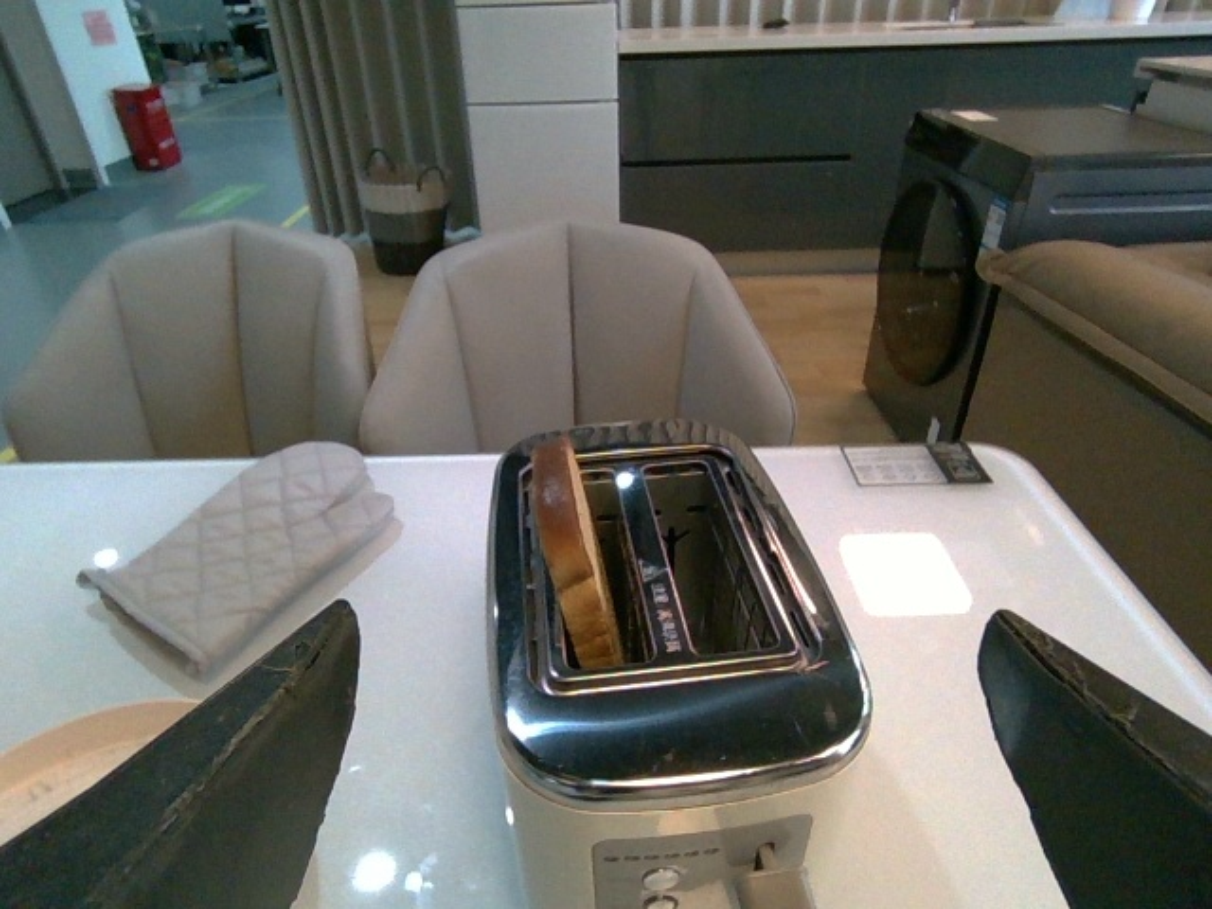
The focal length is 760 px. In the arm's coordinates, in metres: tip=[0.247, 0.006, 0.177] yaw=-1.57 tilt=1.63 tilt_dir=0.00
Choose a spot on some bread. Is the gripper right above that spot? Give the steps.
Bread: pixel (572, 548)
Where the gripper would land: below the picture
Error right in the picture: about -0.026 m
Error up in the picture: about 0.189 m
Picture right, in the arm's axes = (cos(yaw), sin(yaw)) = (cos(-1.57), sin(-1.57)) = (0.001, -1.000)
Picture up, in the arm's axes = (-sin(yaw), cos(yaw)) = (1.000, 0.001)
Move = error right * picture right + error up * picture up = -0.026 * (0.001, -1.000) + 0.189 * (1.000, 0.001) = (0.189, 0.026) m
Target = tip + move = (0.247, 0.006) + (0.189, 0.026) = (0.436, 0.032) m
Length of the move = sqrt(0.189^2 + 0.026^2) = 0.191 m
Lined up (within 0.02 m)? 0.191 >= 0.02, so no
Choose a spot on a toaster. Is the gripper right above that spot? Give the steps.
Toaster: pixel (673, 644)
Where the gripper would land: below the picture
Error right in the picture: about 0.015 m
Error up in the picture: about 0.167 m
Picture right, in the arm's axes = (cos(yaw), sin(yaw)) = (cos(-1.57), sin(-1.57)) = (0.001, -1.000)
Picture up, in the arm's axes = (-sin(yaw), cos(yaw)) = (1.000, 0.001)
Move = error right * picture right + error up * picture up = 0.015 * (0.001, -1.000) + 0.167 * (1.000, 0.001) = (0.167, -0.015) m
Target = tip + move = (0.247, 0.006) + (0.167, -0.015) = (0.414, -0.009) m
Length of the move = sqrt(0.167^2 + (-0.015)^2) = 0.168 m
Lined up (within 0.02 m)? 0.168 >= 0.02, so no
